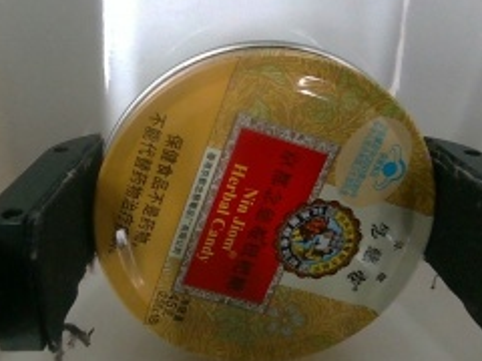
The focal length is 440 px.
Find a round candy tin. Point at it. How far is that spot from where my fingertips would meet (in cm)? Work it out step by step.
Where the fingertips would meet: pixel (248, 169), depth ≈ 11.2 cm
Round candy tin: pixel (264, 211), depth ≈ 8.5 cm
Forward = object depth - fingertip depth = 8.5 - 11.2 = -2.7 cm
Right of the fingertips ≈ 0.1 cm
Down from the fingertips ≈ 0.7 cm
Straight-line distance = √(forward² + right² + down²) = √((-2.7)² + 0.1² + 0.7²) = 2.8 cm
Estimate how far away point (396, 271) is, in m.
0.091
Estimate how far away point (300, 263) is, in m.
0.089
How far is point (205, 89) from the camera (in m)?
0.078
